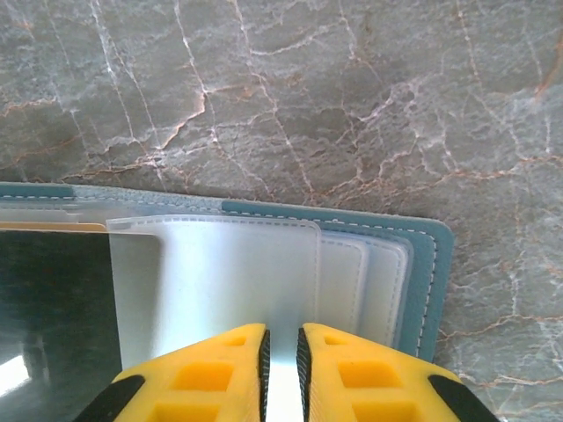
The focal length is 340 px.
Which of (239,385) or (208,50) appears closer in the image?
(239,385)

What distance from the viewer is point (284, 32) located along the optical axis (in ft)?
0.258

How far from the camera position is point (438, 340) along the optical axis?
0.306 ft

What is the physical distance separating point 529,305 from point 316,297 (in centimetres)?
5.4

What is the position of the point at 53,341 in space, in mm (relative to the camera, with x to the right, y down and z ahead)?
(-68, 39, 100)

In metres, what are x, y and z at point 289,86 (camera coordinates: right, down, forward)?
(0.001, -0.029, 0.082)

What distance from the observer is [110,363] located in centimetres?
10.1

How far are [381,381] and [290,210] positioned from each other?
4.3 centimetres

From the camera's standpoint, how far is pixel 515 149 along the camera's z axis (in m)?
0.078

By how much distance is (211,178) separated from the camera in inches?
3.57

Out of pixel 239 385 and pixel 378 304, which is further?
pixel 378 304

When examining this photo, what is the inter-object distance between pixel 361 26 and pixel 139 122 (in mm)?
59

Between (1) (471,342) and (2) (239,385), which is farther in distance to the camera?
(1) (471,342)

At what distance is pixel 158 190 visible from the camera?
0.094 m

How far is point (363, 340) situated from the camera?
0.254 ft

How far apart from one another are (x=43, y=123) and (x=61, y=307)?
0.170 feet

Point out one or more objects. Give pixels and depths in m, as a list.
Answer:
- card holder (431, 264): 0.084 m

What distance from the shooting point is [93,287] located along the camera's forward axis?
96mm
